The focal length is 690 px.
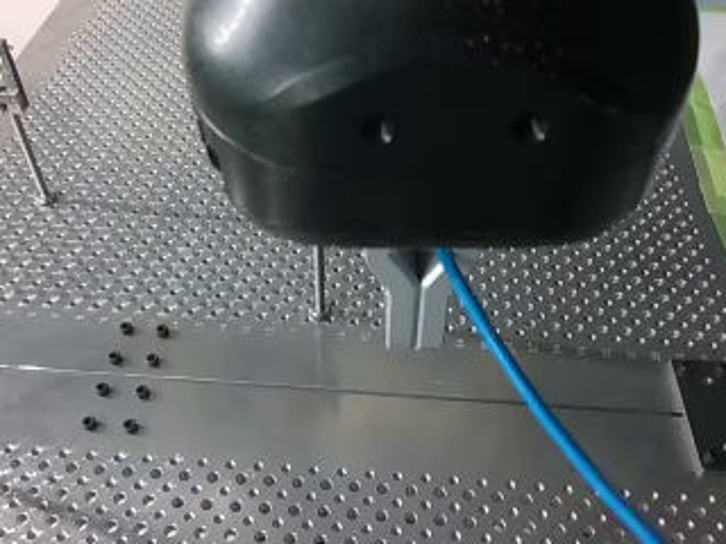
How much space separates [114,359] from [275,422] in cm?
14.3

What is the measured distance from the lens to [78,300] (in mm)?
595

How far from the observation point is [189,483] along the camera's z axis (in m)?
0.48

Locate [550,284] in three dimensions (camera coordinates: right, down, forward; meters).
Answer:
(0.169, 0.011, 0.622)

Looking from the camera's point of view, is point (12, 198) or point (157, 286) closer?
point (157, 286)

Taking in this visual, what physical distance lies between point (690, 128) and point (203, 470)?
2.139 ft

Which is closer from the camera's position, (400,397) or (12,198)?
(400,397)

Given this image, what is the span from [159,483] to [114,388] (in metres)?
0.09

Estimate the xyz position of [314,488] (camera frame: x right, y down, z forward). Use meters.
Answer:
(-0.035, 0.154, 0.484)

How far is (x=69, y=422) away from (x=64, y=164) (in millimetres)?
318

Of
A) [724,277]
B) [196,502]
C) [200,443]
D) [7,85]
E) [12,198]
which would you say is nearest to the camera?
[196,502]

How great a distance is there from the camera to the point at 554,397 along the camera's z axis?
539 mm

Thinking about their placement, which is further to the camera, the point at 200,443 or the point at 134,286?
the point at 134,286

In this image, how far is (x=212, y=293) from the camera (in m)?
0.60

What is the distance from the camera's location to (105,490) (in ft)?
1.56

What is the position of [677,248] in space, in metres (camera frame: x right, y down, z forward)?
(0.298, -0.022, 0.657)

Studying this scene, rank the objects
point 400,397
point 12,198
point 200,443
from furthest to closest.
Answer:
point 12,198, point 400,397, point 200,443

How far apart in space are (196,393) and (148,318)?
90mm

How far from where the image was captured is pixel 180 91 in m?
0.82

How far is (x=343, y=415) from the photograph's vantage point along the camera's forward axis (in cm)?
52.6

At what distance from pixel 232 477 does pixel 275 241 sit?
0.789ft

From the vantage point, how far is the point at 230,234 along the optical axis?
2.155 ft

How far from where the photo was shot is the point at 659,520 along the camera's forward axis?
47.2 cm
